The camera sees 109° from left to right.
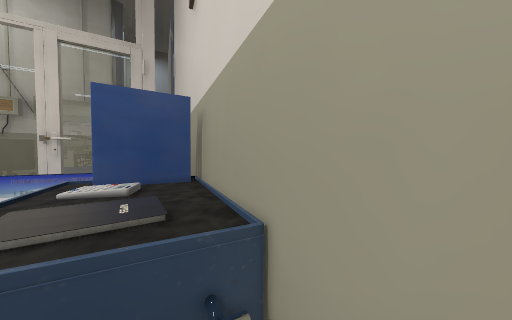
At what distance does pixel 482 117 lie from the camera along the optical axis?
0.088 metres

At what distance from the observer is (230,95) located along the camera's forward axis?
1.348ft

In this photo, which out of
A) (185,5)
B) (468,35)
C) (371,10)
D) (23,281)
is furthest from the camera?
(185,5)

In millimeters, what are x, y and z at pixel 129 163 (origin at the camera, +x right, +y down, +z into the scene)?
(-414, 11, 601)

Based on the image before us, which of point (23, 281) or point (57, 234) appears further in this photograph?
point (57, 234)

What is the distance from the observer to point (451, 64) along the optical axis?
0.320 feet

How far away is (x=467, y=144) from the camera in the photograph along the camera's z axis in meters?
0.093

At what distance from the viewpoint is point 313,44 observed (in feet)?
0.609

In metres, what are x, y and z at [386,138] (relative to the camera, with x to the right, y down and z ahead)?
(0.090, -0.015, 0.126)

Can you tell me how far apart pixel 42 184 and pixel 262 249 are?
1855 millimetres

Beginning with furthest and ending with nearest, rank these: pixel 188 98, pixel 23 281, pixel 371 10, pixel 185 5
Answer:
pixel 185 5 > pixel 188 98 > pixel 23 281 > pixel 371 10

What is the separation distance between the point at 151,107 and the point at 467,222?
0.736 meters

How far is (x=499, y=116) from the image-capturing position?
0.275 ft

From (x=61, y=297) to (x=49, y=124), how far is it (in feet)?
7.167

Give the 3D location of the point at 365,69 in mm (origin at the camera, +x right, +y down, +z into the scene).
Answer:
(83, -68, 139)

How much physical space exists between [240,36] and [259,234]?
0.361 meters

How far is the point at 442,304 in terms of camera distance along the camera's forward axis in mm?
101

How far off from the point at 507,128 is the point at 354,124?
7.4 centimetres

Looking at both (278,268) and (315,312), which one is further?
(278,268)

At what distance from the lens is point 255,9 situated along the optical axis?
0.981 feet

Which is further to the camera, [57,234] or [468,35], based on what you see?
[57,234]

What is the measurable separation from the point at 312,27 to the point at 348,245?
21.0 cm

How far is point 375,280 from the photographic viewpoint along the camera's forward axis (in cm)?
13.3
